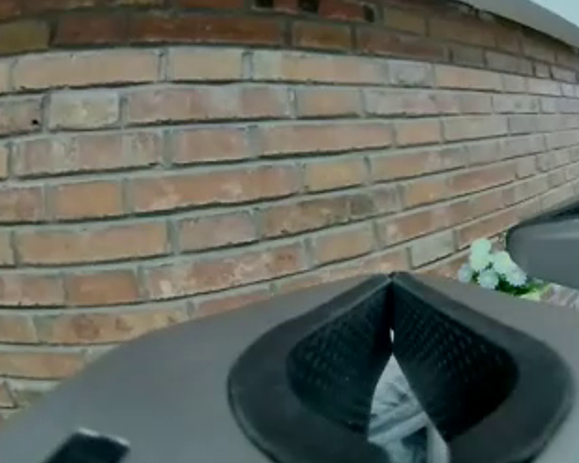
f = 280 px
Prompt: Which one is more distant from the lens: the spot at pixel (525, 336) or the spot at pixel (501, 160)? Tell me briefly.
Response: The spot at pixel (501, 160) is deeper.

Prompt: Say how far the spot at pixel (291, 207) is from the spot at pixel (525, 55). In meters, please. Tell me briefly.
Response: Around 0.753 metres, point to point.

Prompt: Work out how far the spot at pixel (291, 207) is from the camera's viewpoint. In meters, please. Tell me briefly.
Response: 0.428 metres from the camera.

Prompt: how much behind the spot at pixel (386, 47) is the spot at pixel (525, 55)
In meters, please. Tell me briefly.
Response: 0.074 metres, approximately.

Prompt: I need to know: is the spot at pixel (143, 240) over 0.24 metres from the camera?
Response: yes

Prompt: How far is the spot at pixel (486, 6) from where the picture was taken, in meters? Tell me briefly.
Response: 0.366 metres from the camera.

